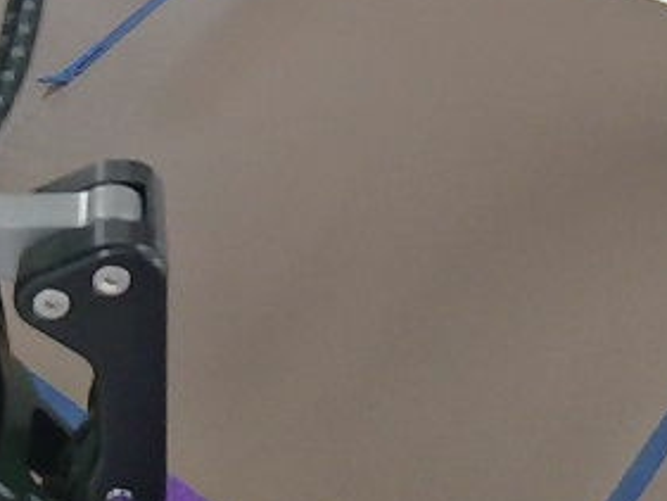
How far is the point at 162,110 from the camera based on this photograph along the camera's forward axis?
0.65 m

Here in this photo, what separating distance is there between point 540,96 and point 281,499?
0.28 meters

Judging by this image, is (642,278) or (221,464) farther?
(642,278)

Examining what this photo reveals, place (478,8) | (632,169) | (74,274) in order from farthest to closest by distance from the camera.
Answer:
(478,8), (632,169), (74,274)

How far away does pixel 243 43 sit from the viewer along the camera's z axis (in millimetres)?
678

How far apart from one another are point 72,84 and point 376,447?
313 millimetres

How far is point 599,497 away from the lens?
478 millimetres

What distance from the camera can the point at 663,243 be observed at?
561 mm

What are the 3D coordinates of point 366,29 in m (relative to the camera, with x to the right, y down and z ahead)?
(0.019, -0.134, 0.679)

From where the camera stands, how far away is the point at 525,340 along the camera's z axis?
53.1 centimetres

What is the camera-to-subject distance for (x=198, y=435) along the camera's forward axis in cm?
50.7

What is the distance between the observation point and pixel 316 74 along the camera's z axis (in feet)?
2.15

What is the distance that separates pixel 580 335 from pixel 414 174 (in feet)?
0.43

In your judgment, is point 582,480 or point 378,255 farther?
point 378,255

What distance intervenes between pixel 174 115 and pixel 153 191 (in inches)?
18.69

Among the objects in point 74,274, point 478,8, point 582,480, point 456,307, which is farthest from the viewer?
point 478,8

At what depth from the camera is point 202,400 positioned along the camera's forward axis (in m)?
0.52

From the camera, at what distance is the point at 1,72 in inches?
6.20

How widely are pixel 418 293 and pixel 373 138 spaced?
0.11 metres

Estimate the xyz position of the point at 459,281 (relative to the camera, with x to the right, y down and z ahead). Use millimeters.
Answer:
(62, 16, 554)

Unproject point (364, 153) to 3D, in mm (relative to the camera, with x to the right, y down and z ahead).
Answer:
(16, -53, 614)

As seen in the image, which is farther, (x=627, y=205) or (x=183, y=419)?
(x=627, y=205)

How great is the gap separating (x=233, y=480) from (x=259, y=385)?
0.05m
